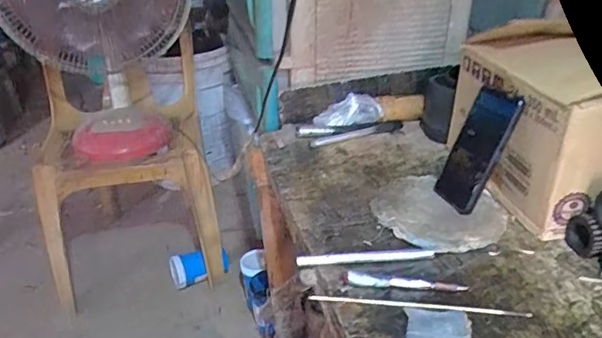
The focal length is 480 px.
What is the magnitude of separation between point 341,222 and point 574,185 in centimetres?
28.6

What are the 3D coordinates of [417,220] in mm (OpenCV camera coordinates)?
(152, 67, 629)

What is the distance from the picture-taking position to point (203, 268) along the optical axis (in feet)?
4.305

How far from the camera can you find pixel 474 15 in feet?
3.108

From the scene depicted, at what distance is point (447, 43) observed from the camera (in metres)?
0.974

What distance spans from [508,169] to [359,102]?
321mm

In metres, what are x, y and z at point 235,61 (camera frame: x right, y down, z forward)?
(-0.217, -0.355, 1.593)

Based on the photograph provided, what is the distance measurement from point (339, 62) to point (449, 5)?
0.236 m

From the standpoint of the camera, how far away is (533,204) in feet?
1.990

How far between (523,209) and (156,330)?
0.911 m

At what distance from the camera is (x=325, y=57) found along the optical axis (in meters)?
0.916

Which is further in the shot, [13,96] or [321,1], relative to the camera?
[13,96]

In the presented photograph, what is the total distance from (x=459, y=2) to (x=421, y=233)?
531 millimetres

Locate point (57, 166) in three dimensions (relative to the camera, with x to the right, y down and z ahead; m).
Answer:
(-0.555, -0.006, 1.106)

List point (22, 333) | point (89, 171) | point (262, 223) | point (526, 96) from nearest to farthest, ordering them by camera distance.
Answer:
point (526, 96) < point (262, 223) < point (89, 171) < point (22, 333)

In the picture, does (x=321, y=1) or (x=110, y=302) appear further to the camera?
(x=110, y=302)

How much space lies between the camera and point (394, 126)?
89.5cm

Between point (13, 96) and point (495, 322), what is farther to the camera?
point (13, 96)

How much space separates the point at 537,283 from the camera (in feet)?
1.772

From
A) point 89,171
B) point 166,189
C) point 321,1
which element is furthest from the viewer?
point 166,189

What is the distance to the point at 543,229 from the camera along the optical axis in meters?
0.601

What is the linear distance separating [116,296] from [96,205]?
17.08 inches

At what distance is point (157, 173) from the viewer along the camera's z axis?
1.100 metres
